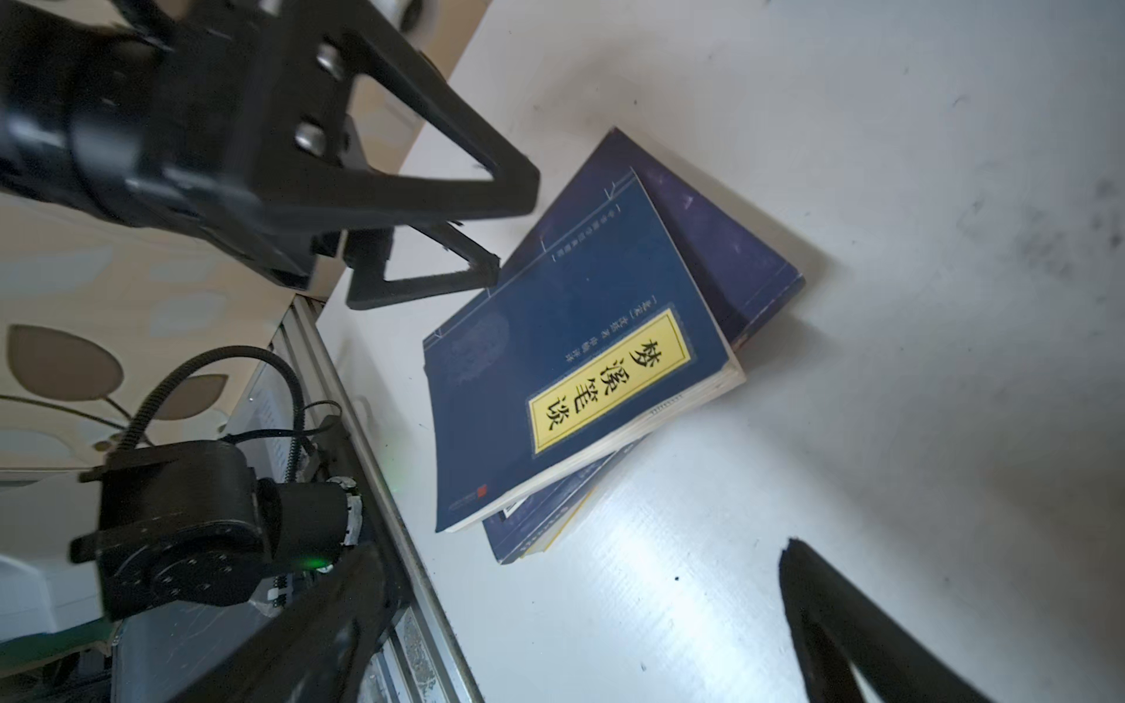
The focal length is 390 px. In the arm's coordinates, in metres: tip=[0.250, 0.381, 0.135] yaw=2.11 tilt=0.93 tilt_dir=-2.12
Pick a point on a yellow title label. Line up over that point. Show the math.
Yellow title label: at (566, 391)
Where the gripper would land: (707, 528)
Gap right in the picture ≈ -0.053 m
Gap up in the picture ≈ 0.062 m
Picture right, in the arm's axes = (cos(yaw), sin(yaw)) = (cos(2.11), sin(2.11)) = (-0.513, 0.858)
Picture up, in the arm's axes = (-sin(yaw), cos(yaw)) = (-0.858, -0.513)
Move = gap right × picture right + gap up × picture up = -0.053 × (-0.513, 0.858) + 0.062 × (-0.858, -0.513) = (-0.026, -0.077) m
New position = tip + move = (0.250, 0.381) + (-0.026, -0.077) = (0.224, 0.304) m
Length of the move = √((-0.026)² + (-0.077)²) = 0.081 m
Lined up to begin with (within 0.02 m)? 0.081 ≥ 0.02, so no
